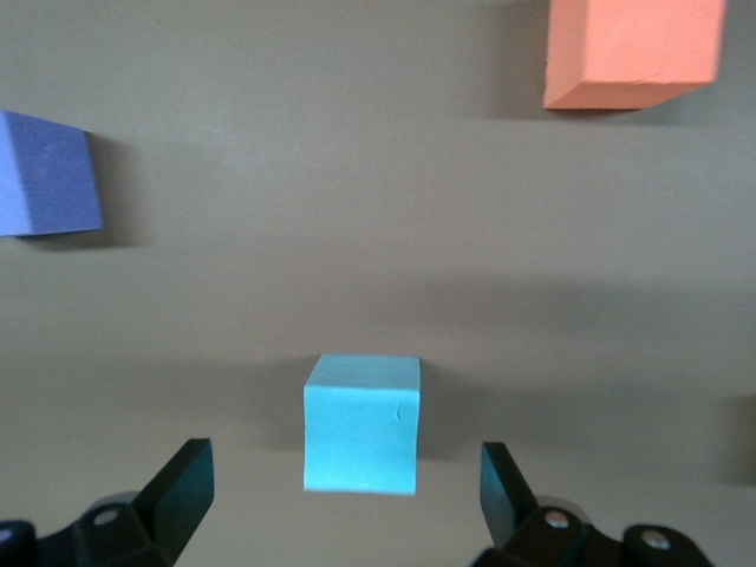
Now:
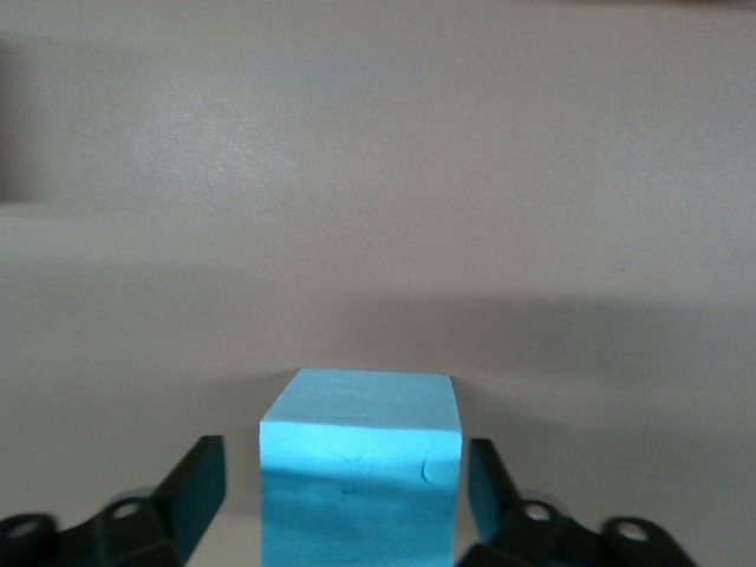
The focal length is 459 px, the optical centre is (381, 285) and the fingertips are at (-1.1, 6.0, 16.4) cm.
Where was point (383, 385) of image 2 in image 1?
[374, 364]
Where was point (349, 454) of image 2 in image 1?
[355, 405]
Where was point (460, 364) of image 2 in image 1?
[428, 348]
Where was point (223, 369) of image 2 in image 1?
[269, 355]
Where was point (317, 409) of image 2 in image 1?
[335, 379]
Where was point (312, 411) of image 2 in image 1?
[333, 380]
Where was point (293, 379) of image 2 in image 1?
[318, 361]
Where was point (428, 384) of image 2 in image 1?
[403, 363]
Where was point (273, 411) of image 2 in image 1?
[310, 380]
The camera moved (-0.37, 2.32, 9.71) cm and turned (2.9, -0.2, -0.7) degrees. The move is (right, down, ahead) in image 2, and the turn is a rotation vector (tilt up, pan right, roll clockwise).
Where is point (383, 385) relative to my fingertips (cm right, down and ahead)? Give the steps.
In image 1: (374, 364)
Lens distortion: small
Corrected for the turn = (374, 364) rotated by (-2.9, 0.2, 0.7) degrees = (374, 388)
Disparity in x = 374 - 383 = -9 px, too small to triangulate
Depth by eye ≈ 17.8 cm
Right of the camera = (x - centre x) × depth / focal length = (383 - 381) × 17.8 / 459 = 0.1 cm
Down from the camera = (y - centre y) × depth / focal length = (385 - 285) × 17.8 / 459 = 3.9 cm
From the fingertips = (right, down, depth) - fingertips = (0.1, 3.9, 17.8) - (-1.1, 6.0, 16.4) = (1.2, -2.1, 1.4) cm
Between the fingers? no
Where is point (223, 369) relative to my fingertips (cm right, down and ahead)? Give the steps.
In image 1: (269, 355)
Lens distortion: small
Corrected for the turn = (269, 355) rotated by (-2.9, 0.2, 0.7) degrees = (269, 378)
Disparity in x = 269 - 223 = 46 px
Pixels from centre = 269 - 381 = -112 px
Depth = (focal length × move right - pixels from centre × move ahead) / disparity = (459 × (-0.37) - (-112) × 9.71) / 46 = (-169.83 - (-1087.52)) / 46 = 917.69 / 46 = 19.9 cm
Right of the camera = (x - centre x) × depth / focal length = (223 - 381) × 19.9 / 459 = -6.9 cm
Down from the camera = (y - centre y) × depth / focal length = (369 - 285) × 19.9 / 459 = 3.6 cm
From the fingertips = (right, down, depth) - fingertips = (-6.9, 3.6, 19.9) - (-1.1, 6.0, 16.4) = (-5.8, -2.4, 3.5) cm
Between the fingers? no
